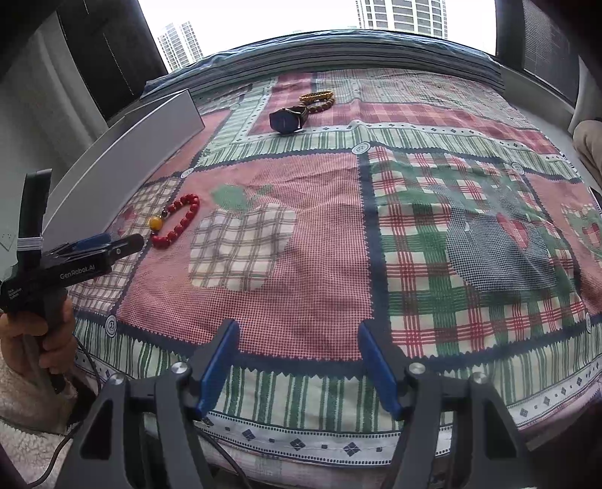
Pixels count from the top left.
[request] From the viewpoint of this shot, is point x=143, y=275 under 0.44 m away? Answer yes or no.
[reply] Yes.
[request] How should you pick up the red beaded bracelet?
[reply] Pinch a few of its beads gently and lift it slowly, without pulling it taut or snagging the fabric underneath.
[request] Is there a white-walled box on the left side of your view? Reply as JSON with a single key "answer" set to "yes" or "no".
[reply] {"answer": "yes"}
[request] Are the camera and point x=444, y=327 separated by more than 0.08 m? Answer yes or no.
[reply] Yes.
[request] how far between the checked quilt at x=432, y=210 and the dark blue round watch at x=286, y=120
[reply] Looks like 0.231 m.
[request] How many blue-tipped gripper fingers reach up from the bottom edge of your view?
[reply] Two blue-tipped gripper fingers reach up from the bottom edge.
